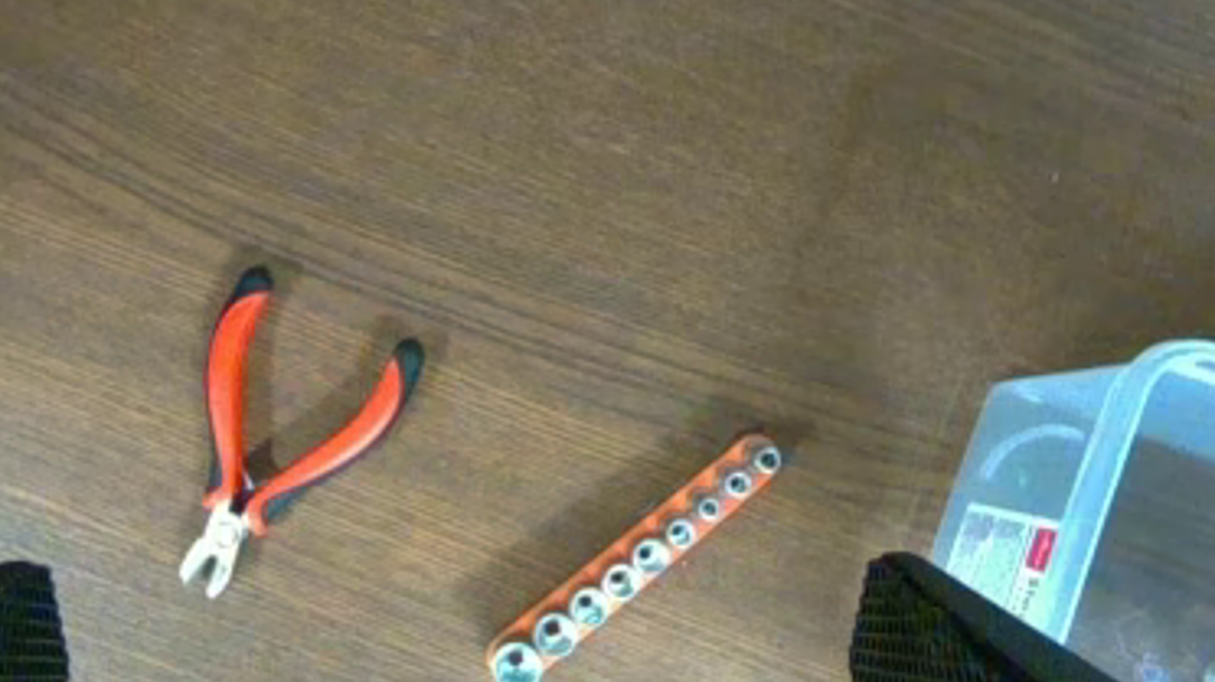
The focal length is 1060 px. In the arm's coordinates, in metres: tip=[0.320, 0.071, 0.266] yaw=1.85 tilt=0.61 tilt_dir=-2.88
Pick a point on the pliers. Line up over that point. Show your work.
Pliers: at (243, 504)
Where the gripper would land: (453, 457)
Gap right in the picture ≈ -0.071 m
Gap up in the picture ≈ -0.016 m
Picture right, in the arm's axes = (cos(yaw), sin(yaw)) = (cos(1.85), sin(1.85)) = (-0.276, 0.961)
Picture up, in the arm's axes = (-sin(yaw), cos(yaw)) = (-0.961, -0.276)
Move = gap right × picture right + gap up × picture up = -0.071 × (-0.276, 0.961) + (-0.016) × (-0.961, -0.276) = (0.035, -0.064) m
New position = tip + move = (0.320, 0.071) + (0.035, -0.064) = (0.355, 0.007) m
Length of the move = √(0.035² + (-0.064)²) = 0.073 m
Lined up already (within 0.02 m)? 0.073 ≥ 0.02, so no
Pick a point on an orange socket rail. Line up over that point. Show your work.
Orange socket rail: at (664, 536)
Where the gripper would land: (453, 457)
Gap right in the picture ≈ 0.072 m
Gap up in the picture ≈ -0.026 m
Picture right, in the arm's axes = (cos(yaw), sin(yaw)) = (cos(1.85), sin(1.85)) = (-0.276, 0.961)
Picture up, in the arm's axes = (-sin(yaw), cos(yaw)) = (-0.961, -0.276)
Move = gap right × picture right + gap up × picture up = 0.072 × (-0.276, 0.961) + (-0.026) × (-0.961, -0.276) = (0.005, 0.076) m
New position = tip + move = (0.320, 0.071) + (0.005, 0.076) = (0.325, 0.147) m
Length of the move = √(0.005² + 0.076²) = 0.076 m
Lined up already (within 0.02 m)? 0.076 ≥ 0.02, so no
